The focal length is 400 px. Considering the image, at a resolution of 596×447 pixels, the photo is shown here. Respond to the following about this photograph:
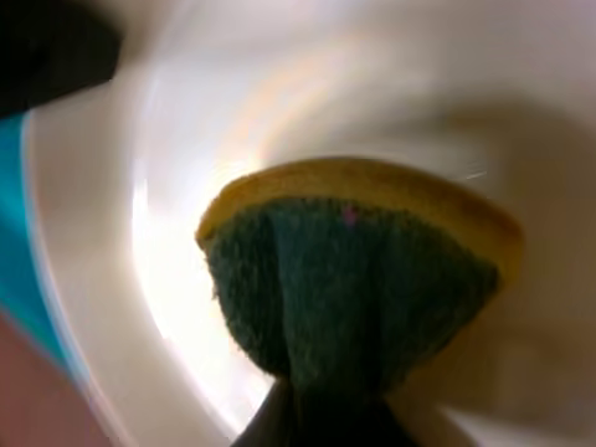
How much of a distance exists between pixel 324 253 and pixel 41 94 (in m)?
0.064

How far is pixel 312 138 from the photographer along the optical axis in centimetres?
8.3

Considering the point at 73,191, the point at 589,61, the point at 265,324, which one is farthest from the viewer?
the point at 73,191

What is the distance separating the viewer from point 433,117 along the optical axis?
71 millimetres

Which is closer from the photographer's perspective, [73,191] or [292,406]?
[292,406]

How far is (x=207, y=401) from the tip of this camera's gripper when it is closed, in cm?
4.2

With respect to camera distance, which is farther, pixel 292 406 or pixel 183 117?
pixel 183 117

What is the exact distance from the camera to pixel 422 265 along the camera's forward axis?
73 millimetres

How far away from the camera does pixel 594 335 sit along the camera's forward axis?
70 millimetres

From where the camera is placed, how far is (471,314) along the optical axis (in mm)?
76

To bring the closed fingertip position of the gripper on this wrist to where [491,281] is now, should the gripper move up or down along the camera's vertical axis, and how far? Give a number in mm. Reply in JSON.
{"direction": "up", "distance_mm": 23}

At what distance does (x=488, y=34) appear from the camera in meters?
0.062

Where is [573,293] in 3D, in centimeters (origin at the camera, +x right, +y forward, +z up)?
(5.0, 7.0, -1.3)

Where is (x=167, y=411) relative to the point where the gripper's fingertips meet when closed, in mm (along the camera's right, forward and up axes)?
(-43, 21, -19)

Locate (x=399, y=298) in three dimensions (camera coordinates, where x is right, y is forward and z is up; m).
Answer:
(0.019, 0.073, -0.014)

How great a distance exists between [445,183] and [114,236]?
0.084 metres

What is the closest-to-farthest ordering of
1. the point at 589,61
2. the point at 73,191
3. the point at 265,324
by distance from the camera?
the point at 589,61
the point at 265,324
the point at 73,191

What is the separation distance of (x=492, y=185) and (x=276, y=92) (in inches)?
1.81

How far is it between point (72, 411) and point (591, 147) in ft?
0.659

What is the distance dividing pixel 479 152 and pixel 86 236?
0.095 metres

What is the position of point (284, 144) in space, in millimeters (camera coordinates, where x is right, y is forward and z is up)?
(-3, 86, 17)

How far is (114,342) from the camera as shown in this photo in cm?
11.4

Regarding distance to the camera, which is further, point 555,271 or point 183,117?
point 183,117

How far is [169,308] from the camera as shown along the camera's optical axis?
11.2 centimetres

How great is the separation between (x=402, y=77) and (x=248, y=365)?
0.265ft

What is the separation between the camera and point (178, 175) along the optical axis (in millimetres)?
98

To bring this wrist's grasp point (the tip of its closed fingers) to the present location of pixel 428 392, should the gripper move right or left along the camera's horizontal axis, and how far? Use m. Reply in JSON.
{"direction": "right", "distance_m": 0.023}
